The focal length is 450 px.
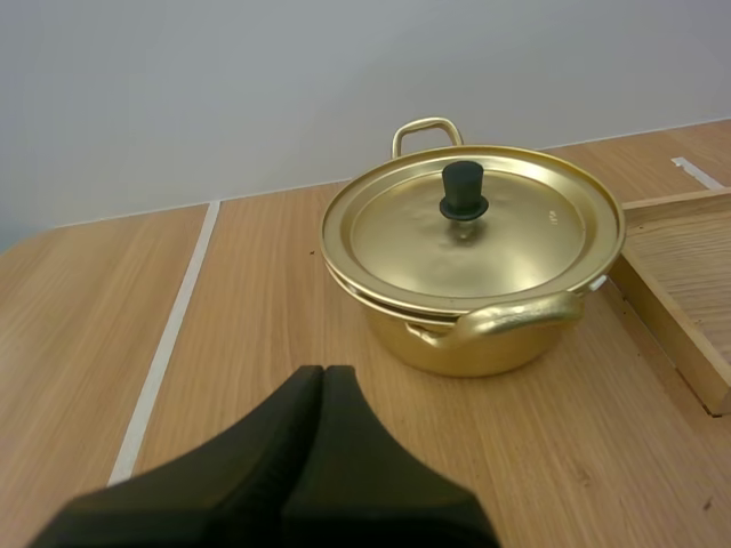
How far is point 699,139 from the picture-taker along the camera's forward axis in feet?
1.424

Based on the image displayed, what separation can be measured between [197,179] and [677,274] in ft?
1.405

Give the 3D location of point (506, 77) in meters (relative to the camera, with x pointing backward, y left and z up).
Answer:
(-0.413, -0.124, 0.183)

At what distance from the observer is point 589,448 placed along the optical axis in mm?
220

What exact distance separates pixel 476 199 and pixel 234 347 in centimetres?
18.7

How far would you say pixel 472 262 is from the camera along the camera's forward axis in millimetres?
229

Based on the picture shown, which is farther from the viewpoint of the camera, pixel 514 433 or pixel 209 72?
pixel 209 72

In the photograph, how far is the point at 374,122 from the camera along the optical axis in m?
0.433

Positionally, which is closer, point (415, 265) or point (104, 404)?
point (415, 265)

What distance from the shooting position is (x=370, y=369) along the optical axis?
0.902 feet

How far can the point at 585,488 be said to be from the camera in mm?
206

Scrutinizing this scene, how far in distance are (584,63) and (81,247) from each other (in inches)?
20.21

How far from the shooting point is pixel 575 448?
8.69 inches

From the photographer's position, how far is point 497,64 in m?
0.405

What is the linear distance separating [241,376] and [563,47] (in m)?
0.391

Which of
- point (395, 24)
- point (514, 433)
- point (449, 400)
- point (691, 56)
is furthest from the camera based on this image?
point (691, 56)

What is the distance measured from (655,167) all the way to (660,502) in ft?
1.049

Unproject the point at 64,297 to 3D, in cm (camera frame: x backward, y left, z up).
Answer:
(-37.3, 26.2, -2.1)

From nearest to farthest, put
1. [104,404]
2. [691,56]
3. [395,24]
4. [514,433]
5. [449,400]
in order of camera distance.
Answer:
[514,433] < [449,400] < [104,404] < [395,24] < [691,56]

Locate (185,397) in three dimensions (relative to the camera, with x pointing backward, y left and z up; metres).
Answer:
(-0.276, 0.117, -0.078)

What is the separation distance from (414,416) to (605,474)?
97 millimetres

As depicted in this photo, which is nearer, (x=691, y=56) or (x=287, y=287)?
(x=287, y=287)

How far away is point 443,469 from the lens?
0.725ft
